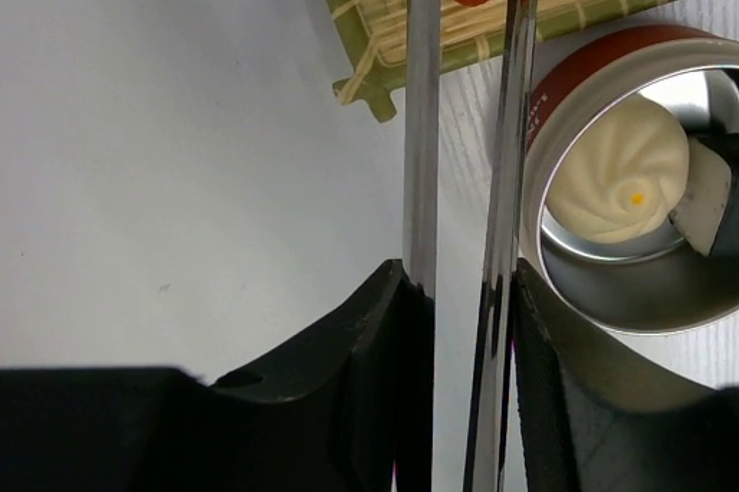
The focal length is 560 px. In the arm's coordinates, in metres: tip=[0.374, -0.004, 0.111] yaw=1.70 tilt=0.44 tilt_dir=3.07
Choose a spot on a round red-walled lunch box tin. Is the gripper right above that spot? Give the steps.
Round red-walled lunch box tin: at (660, 311)
Spot straight below the gripper: (436, 148)
Offset right in the picture ≈ 0.090 m
Offset up in the picture ≈ -0.061 m
Picture right, in the arm's axes = (cos(yaw), sin(yaw)) = (cos(1.70), sin(1.70)) = (-0.129, 0.992)
Picture up, in the arm's axes = (-sin(yaw), cos(yaw)) = (-0.992, -0.129)
Move = offset right × picture right + offset up × picture up = 0.090 × (-0.129, 0.992) + (-0.061) × (-0.992, -0.129) = (0.049, 0.097) m
Target = tip + move = (0.374, -0.004) + (0.049, 0.097) = (0.423, 0.093) m
Distance to move = √(0.049² + 0.097²) = 0.109 m
Lined up (within 0.02 m)? 0.109 ≥ 0.02, so no
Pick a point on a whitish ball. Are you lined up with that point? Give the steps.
Whitish ball: at (617, 177)
Spot straight below the gripper: (436, 148)
Offset right in the picture ≈ 0.063 m
Offset up in the picture ≈ 0.002 m
Picture right, in the arm's axes = (cos(yaw), sin(yaw)) = (cos(1.70), sin(1.70)) = (-0.129, 0.992)
Picture up, in the arm's axes = (-sin(yaw), cos(yaw)) = (-0.992, -0.129)
Move = offset right × picture right + offset up × picture up = 0.063 × (-0.129, 0.992) + 0.002 × (-0.992, -0.129) = (-0.010, 0.062) m
Target = tip + move = (0.374, -0.004) + (-0.010, 0.062) = (0.364, 0.058) m
Distance to move = √((-0.010)² + 0.062²) = 0.063 m
Lined up (within 0.02 m)? 0.063 ≥ 0.02, so no
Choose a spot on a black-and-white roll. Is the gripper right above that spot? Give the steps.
Black-and-white roll: at (732, 192)
Spot straight below the gripper: (436, 148)
Offset right in the picture ≈ 0.106 m
Offset up in the picture ≈ -0.005 m
Picture right, in the arm's axes = (cos(yaw), sin(yaw)) = (cos(1.70), sin(1.70)) = (-0.129, 0.992)
Picture up, in the arm's axes = (-sin(yaw), cos(yaw)) = (-0.992, -0.129)
Move = offset right × picture right + offset up × picture up = 0.106 × (-0.129, 0.992) + (-0.005) × (-0.992, -0.129) = (-0.009, 0.106) m
Target = tip + move = (0.374, -0.004) + (-0.009, 0.106) = (0.365, 0.102) m
Distance to move = √((-0.009)² + 0.106²) = 0.106 m
Lined up (within 0.02 m)? 0.106 ≥ 0.02, so no
